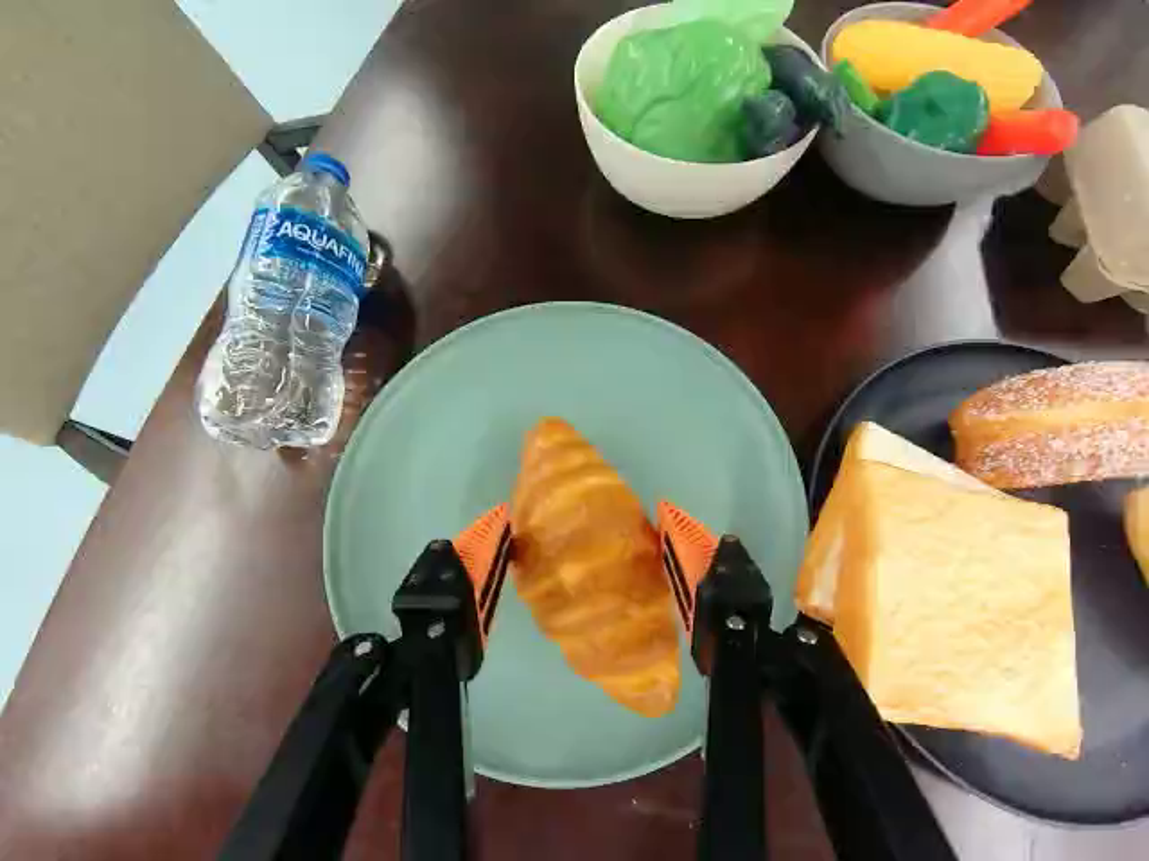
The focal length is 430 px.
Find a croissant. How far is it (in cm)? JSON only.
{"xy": [593, 571], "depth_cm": 17.5}
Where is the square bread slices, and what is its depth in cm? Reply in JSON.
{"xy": [961, 612], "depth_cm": 18.3}
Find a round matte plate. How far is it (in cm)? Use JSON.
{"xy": [403, 449], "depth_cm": 24.8}
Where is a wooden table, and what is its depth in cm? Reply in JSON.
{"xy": [487, 146], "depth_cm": 34.3}
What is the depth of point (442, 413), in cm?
25.6
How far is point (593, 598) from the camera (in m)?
0.175
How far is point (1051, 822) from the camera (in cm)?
18.3
